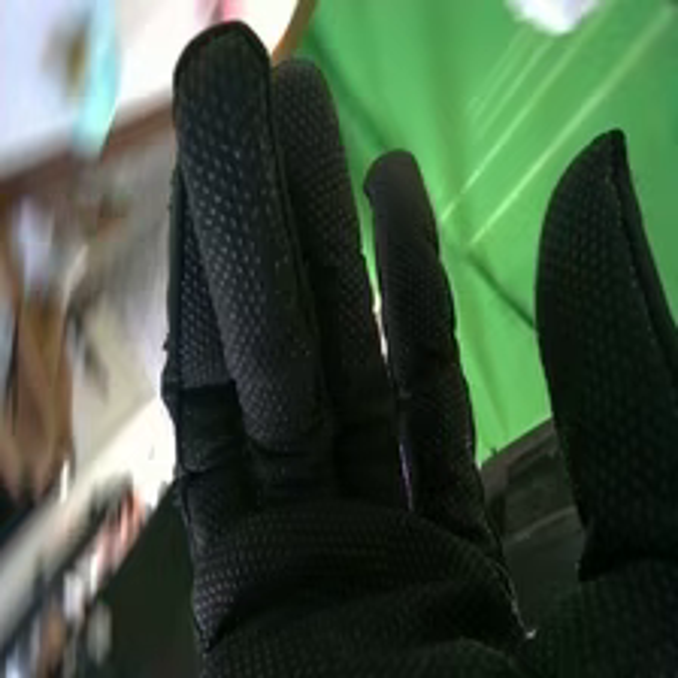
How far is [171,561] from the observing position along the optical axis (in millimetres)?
829

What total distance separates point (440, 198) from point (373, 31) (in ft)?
1.306

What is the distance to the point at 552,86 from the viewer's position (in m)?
0.984

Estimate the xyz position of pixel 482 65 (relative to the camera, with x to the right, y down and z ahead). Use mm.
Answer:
(431, -468, 1041)

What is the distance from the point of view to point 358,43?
116.1 centimetres

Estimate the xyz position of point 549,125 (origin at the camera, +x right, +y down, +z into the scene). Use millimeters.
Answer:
(624, -358, 1022)

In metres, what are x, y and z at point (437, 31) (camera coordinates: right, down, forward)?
(0.297, -0.536, 1.063)

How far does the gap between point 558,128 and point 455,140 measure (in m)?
0.299

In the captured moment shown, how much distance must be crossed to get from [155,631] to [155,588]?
0.054m

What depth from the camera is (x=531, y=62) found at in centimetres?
98.4

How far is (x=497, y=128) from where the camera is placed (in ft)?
3.558

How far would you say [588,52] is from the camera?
36.70 inches

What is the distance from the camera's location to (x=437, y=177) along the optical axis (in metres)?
1.224

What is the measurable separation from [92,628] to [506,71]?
1331 mm

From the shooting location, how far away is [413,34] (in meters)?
1.093

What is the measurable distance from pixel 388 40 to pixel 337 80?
0.652 ft

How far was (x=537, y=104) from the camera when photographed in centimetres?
101.5
